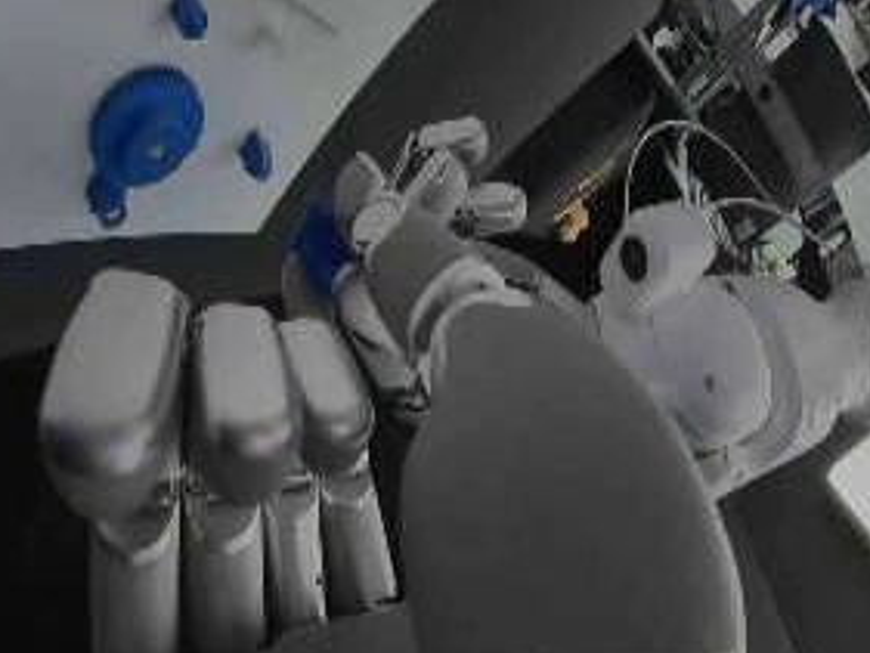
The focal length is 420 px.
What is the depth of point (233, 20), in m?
0.17
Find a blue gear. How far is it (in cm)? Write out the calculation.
Pixel: (134, 125)
Opposite edges: (145, 69), (145, 187)
Span in the image = 187 - 69 = 118 px
True span ≈ 4.9 cm
Distance from the camera = focal length * true span / span in the image = 420 * 4.9 / 118 = 17.4 cm
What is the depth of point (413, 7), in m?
0.24
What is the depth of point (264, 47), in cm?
19.5
